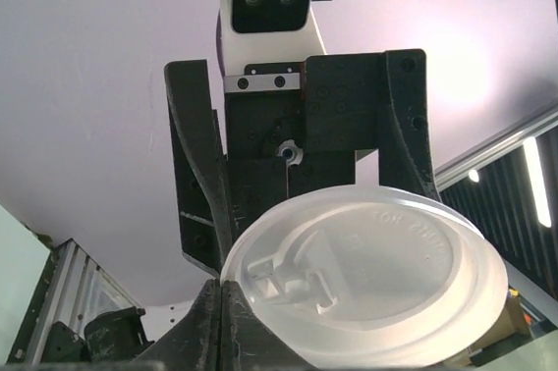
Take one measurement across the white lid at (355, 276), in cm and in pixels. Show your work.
Physical size ~ 10.6 cm
Opposite edges: (222, 279), (505, 273)
Size in the image = sqrt((505 - 222)**2 + (279 - 273)**2) = 283 px
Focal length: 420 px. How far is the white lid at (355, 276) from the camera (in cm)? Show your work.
Depth = focal length * physical size / size in the image = 420 * 10.6 / 283 = 15.7 cm
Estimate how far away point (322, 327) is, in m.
0.174
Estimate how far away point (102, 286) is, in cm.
80.6
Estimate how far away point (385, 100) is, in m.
0.216
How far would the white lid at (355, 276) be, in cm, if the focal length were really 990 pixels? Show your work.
Depth = focal length * physical size / size in the image = 990 * 10.6 / 283 = 37.1 cm
